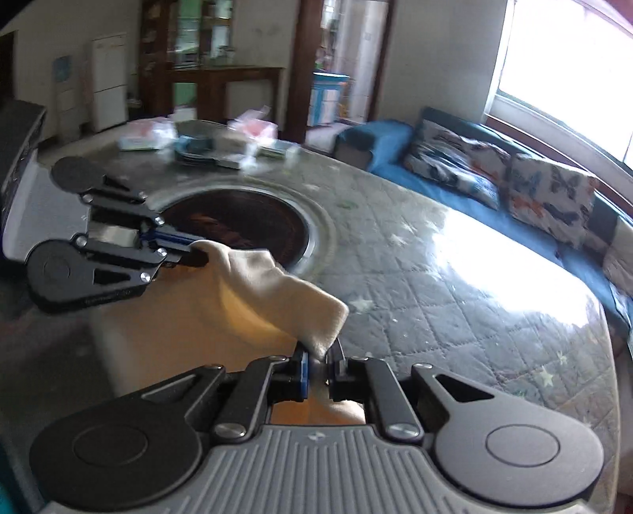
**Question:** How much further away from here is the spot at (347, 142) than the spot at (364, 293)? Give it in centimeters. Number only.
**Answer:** 100.0

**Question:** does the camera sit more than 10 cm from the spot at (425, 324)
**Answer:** Yep

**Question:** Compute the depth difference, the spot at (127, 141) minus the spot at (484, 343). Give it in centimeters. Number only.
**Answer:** 26.4

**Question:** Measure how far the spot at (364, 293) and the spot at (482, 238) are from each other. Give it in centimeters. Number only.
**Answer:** 28.0

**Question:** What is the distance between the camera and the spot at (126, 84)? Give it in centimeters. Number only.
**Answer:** 279.4

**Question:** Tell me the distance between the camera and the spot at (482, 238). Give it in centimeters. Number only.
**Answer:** 43.7

